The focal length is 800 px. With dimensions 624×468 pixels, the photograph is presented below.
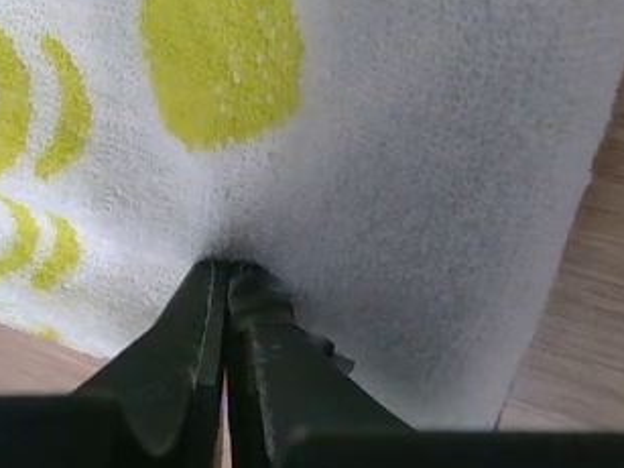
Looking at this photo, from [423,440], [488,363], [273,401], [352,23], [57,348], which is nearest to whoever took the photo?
[423,440]

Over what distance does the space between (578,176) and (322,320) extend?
0.153ft

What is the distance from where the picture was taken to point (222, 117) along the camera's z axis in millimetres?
120

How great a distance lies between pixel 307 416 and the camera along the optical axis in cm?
7.9

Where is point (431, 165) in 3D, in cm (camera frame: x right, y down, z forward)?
(1.6, -1.0, 11.2)

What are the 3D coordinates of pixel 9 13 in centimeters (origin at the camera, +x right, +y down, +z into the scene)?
(-5.0, -3.6, 12.5)

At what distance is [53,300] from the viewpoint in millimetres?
160

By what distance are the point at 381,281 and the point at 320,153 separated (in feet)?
0.074

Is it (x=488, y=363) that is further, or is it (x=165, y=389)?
(x=488, y=363)

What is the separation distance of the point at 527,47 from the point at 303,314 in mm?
57

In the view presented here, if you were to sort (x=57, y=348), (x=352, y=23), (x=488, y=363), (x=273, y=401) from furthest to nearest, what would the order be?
(x=57, y=348) > (x=488, y=363) > (x=352, y=23) > (x=273, y=401)

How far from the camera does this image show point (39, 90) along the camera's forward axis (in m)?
0.130

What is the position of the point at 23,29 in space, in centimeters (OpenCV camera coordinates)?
(-4.7, -3.3, 12.5)

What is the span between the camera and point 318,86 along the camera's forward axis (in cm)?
11.2

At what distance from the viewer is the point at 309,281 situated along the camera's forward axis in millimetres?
130

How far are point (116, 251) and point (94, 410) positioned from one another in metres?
0.113

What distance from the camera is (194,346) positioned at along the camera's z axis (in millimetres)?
99

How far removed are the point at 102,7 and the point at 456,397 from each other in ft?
0.278

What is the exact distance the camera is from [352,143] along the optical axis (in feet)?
0.376

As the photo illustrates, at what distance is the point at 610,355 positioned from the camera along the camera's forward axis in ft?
0.428

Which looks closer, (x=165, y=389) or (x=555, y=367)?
(x=165, y=389)

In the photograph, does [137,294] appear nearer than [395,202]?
No

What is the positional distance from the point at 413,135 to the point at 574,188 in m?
0.023
